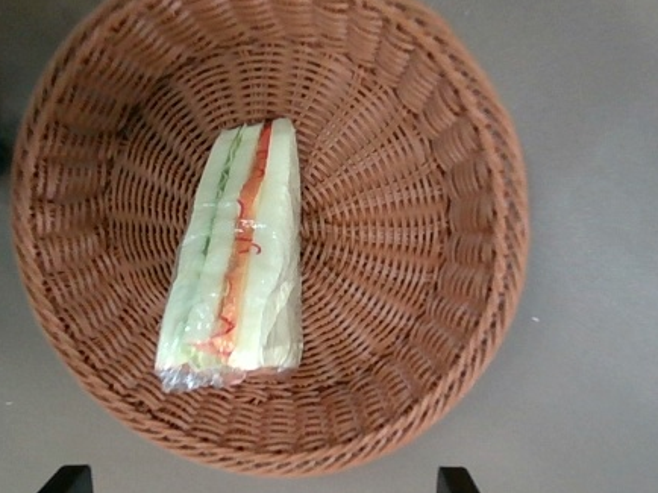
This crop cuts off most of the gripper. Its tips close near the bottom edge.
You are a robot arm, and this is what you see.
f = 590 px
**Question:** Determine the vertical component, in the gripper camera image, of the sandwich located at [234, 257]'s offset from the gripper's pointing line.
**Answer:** Up 4.6 centimeters

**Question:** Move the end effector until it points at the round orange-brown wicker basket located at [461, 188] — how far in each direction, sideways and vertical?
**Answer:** Right 9.6 centimeters, up 7.8 centimeters

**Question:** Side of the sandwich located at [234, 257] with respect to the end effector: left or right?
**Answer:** Left

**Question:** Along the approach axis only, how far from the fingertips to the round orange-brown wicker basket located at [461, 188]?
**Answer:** 18.1 centimeters

